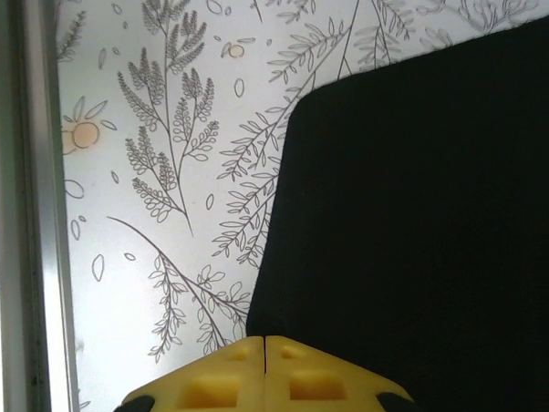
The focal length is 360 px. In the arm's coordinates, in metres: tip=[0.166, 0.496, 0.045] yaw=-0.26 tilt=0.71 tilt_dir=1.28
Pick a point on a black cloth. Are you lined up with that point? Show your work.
Black cloth: pixel (404, 266)
Going straight down, the gripper lands at: (262, 347)
Offset right in the picture ≈ 0.047 m
Offset up in the picture ≈ 0.024 m
Picture right, in the arm's axes = (cos(yaw), sin(yaw)) = (cos(-0.26), sin(-0.26)) = (0.966, -0.257)
Picture up, in the arm's axes = (-sin(yaw), cos(yaw)) = (0.257, 0.966)
Move = offset right · picture right + offset up · picture up = 0.047 · (0.966, -0.257) + 0.024 · (0.257, 0.966) = (0.052, 0.011) m
New position = tip + move = (0.166, 0.496) + (0.052, 0.011) = (0.218, 0.507) m
Length of the move = √(0.052² + 0.011²) = 0.053 m
Lined up (within 0.02 m)? 0.053 ≥ 0.02, so no
